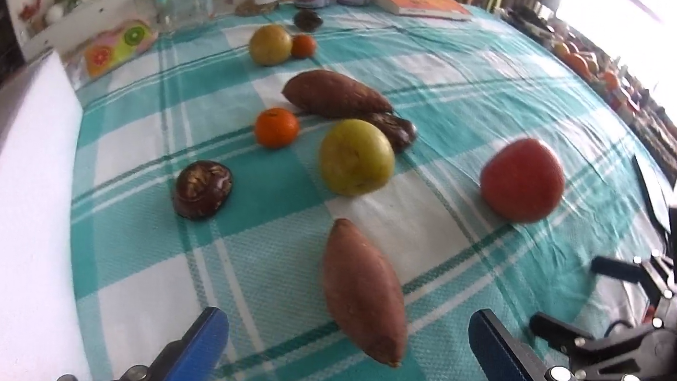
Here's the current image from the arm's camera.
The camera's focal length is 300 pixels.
After rotating the frame by 180°, which direction from the red apple at (522,180), left or right, would you look to find the yellow-green apple at (356,157)? Answer: right
If the red apple at (522,180) and the book were towed in a line straight toward the camera, would the red apple at (522,180) be in front? Answer: yes
Moving at the same steady speed straight from the camera, which could the gripper reach first, the red apple at (522,180) or the book? Answer: the red apple
Suppose a pointer is wrongly resting on the sweet potato instead of the red apple at (522,180). To fix it, should it slide left or right in the picture? Answer: right
If we want the sweet potato and the dark brown fruit at (203,189) less likely to touch, which way should the dark brown fruit at (203,189) be nudged sideways in the picture, left or right? Answer: left
